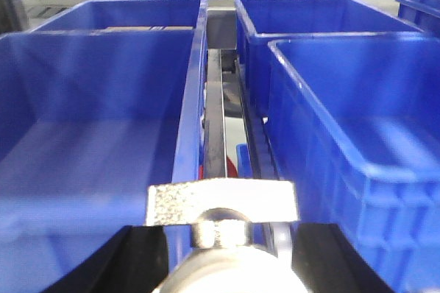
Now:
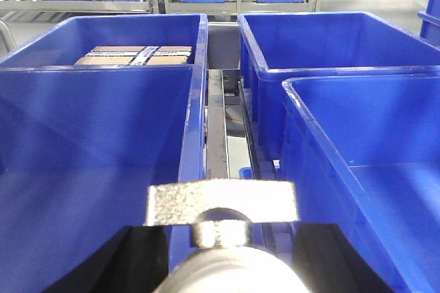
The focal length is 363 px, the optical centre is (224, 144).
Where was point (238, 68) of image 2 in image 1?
[234, 48]
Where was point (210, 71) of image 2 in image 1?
[210, 50]
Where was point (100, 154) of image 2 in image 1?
[115, 108]
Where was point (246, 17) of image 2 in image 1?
[241, 0]
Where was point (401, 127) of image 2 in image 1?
[369, 85]
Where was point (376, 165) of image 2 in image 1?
[349, 119]
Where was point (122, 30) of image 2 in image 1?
[131, 12]
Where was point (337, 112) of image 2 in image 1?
[314, 70]
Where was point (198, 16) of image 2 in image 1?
out of view
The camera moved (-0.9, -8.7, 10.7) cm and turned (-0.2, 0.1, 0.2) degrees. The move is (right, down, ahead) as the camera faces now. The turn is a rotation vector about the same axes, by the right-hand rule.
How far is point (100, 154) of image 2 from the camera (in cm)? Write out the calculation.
In image 1: (115, 108)
Lens distortion: small
Without the rotation = (115, 108) rotated by (0.2, -0.1, -0.2) degrees = (114, 107)
Parallax in y = 107 - 154 = -47 px
Pixels from centre = 107 - 144 = -37 px
Depth = (focal length * move down - pixels from centre * move ahead) / parallax = (363 * (-8.7) - (-37) * 10.7) / (-47) = (-3158.1 - (-395.9)) / (-47) = -2762.2 / (-47) = 58.8 cm
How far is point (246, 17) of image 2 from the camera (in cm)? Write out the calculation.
In image 1: (241, 0)
Lens distortion: small
Without the rotation = (241, 0) rotated by (0.2, -0.1, -0.2) degrees = (240, -2)
Parallax in y = -2 - 17 = -19 px
Pixels from centre = -2 - 144 = -146 px
Depth = (focal length * move down - pixels from centre * move ahead) / parallax = (363 * (-8.7) - (-146) * 10.7) / (-19) = (-3158.1 - (-1562.2)) / (-19) = -1595.9 / (-19) = 84.0 cm
